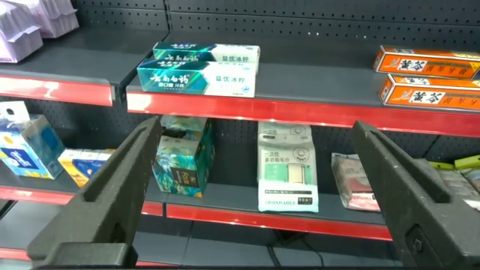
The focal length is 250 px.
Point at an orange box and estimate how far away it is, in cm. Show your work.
Location: (437, 93)
Edge pixels: (429, 107), (431, 77)
Apparent span = sqrt((431 - 429)**2 + (107 - 77)**2) = 30 px
Physical span ~ 5.1 cm
Depth = focal length * physical span / apparent span = 250 * 5.1 / 30 = 42.5 cm
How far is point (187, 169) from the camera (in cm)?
64.2
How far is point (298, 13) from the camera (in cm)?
60.9
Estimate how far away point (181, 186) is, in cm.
70.0
